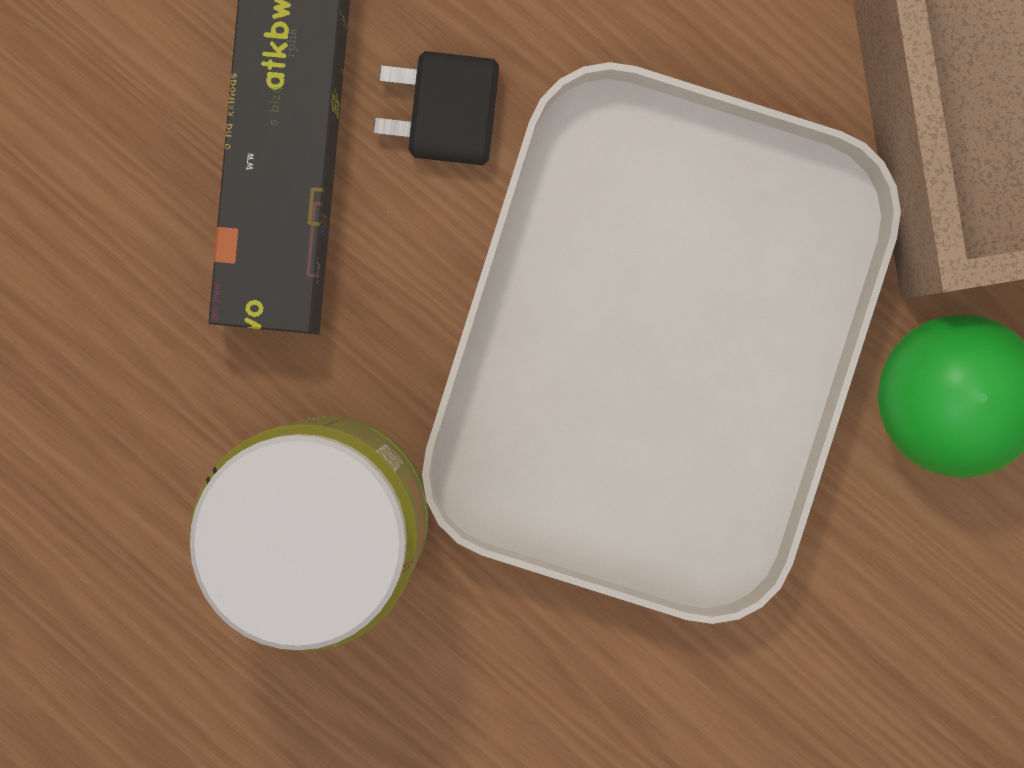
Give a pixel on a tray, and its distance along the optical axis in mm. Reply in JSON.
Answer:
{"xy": [661, 343], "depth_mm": 758}

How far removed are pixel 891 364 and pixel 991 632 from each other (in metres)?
0.132

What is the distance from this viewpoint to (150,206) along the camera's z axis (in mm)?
760

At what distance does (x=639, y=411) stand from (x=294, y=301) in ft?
0.503

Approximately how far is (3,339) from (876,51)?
38.5 cm

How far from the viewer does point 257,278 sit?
724 millimetres

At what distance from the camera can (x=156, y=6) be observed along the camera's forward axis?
29.87 inches

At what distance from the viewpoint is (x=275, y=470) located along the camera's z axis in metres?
0.640

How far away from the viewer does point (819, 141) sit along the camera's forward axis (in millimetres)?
755

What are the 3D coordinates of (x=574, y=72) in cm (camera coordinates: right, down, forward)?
(2.6, -12.8, 73.1)

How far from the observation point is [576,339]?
75.8 centimetres

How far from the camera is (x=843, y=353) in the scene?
0.754 meters

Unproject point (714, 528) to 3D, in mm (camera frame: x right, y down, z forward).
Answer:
(86, 61, 759)

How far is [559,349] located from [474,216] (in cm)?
6.7

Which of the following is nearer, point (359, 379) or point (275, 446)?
point (275, 446)

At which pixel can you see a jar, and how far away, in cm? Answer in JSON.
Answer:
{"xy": [309, 532], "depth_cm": 64.0}

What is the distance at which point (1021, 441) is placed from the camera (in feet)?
2.319

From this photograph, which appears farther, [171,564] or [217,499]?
[171,564]
